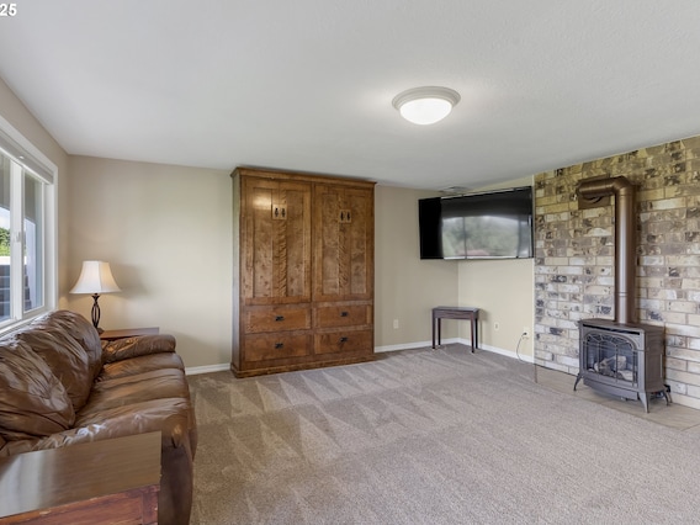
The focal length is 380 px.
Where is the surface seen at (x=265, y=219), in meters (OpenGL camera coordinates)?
(-0.93, 0.47, -4.25)

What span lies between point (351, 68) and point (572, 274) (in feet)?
11.2

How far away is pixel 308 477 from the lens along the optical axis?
87.6 inches

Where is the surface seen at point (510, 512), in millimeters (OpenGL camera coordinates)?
(805, -1247, -1905)

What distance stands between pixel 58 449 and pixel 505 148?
377cm

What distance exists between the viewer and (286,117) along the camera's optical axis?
2.83 m

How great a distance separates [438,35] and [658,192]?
9.70 feet

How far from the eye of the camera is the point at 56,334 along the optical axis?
2.25 meters

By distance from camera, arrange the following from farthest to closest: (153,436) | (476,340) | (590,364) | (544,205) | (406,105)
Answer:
(476,340), (544,205), (590,364), (406,105), (153,436)

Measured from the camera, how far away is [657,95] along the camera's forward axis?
241 centimetres

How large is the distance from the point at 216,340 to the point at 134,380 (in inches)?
75.0

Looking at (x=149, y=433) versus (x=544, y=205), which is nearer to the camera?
(x=149, y=433)

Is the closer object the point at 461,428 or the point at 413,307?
the point at 461,428

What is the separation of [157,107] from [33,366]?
180cm

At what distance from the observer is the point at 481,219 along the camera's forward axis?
195 inches

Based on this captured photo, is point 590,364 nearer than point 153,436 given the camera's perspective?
No

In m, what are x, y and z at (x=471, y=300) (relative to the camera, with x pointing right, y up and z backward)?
(1.81, -0.56, -5.67)

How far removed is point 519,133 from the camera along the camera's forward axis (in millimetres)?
3165

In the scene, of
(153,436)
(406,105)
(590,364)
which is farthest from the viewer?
(590,364)

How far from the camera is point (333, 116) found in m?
2.81

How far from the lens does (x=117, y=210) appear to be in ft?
13.2

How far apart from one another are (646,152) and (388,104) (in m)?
2.69

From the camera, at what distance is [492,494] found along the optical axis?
205 centimetres
